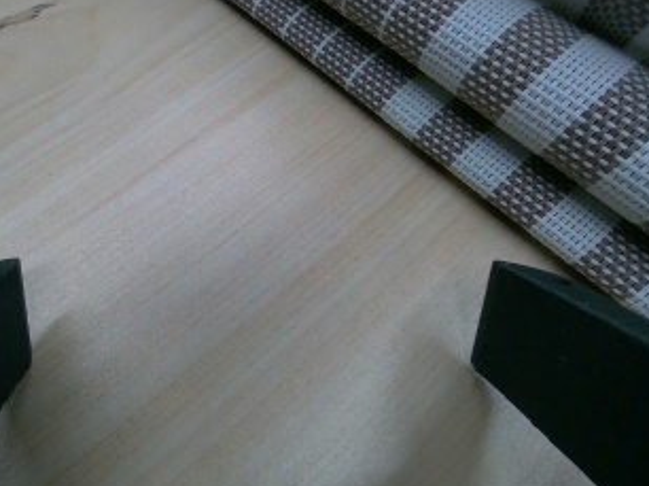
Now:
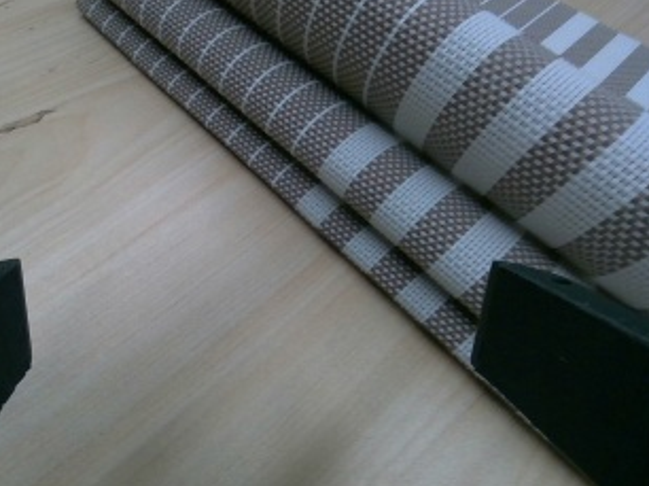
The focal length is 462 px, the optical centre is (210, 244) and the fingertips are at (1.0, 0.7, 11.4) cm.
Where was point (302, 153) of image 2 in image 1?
[394, 37]
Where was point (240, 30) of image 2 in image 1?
out of view
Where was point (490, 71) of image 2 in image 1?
out of view
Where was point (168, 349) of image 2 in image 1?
[218, 301]
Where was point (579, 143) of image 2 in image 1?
out of view
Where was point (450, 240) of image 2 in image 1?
[632, 140]
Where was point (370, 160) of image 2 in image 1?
[496, 35]
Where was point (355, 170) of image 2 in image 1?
[474, 52]
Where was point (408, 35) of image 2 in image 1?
out of view
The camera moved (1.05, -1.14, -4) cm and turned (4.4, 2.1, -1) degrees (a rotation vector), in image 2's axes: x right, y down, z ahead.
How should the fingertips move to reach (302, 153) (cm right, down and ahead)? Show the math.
In image 1: (394, 37)
Lens distortion: small
Without the rotation = (394, 37) rotated by (-4.4, -2.1, 1) degrees = (373, 84)
Parallax in x = 373 - 302 = 71 px
Pixels from centre = 373 - 210 = 163 px
Depth = (focal length × move right - pixels from centre × move ahead) / parallax = (462 × 1.05 - 163 × (-4)) / 71 = (485.1 - (-652)) / 71 = 1137.1 / 71 = 16.0 cm
Right of the camera = (x - centre x) × depth / focal length = (302 - 210) × 16.0 / 462 = 3.2 cm
Down from the camera = (y - centre y) × depth / focal length = (153 - 244) × 16.0 / 462 = -3.2 cm
Offset = (right, down, depth) - fingertips = (3.2, -3.2, 16.0) - (1.0, 0.7, 11.4) = (2.2, -3.9, 4.6) cm
Between the fingers? no
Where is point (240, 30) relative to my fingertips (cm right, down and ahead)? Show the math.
In image 1: out of view, so can't triangulate
Depth by eye ≈ 17.4 cm
Right of the camera = (x - centre x) × depth / focal length = (240 - 210) × 17.4 / 462 = 1.1 cm
Down from the camera = (y - centre y) × depth / focal length = (30 - 244) × 17.4 / 462 = -8.1 cm
Offset = (right, down, depth) - fingertips = (1.1, -8.1, 17.4) - (1.0, 0.7, 11.4) = (0.1, -8.8, 6.0) cm
Between the fingers? no
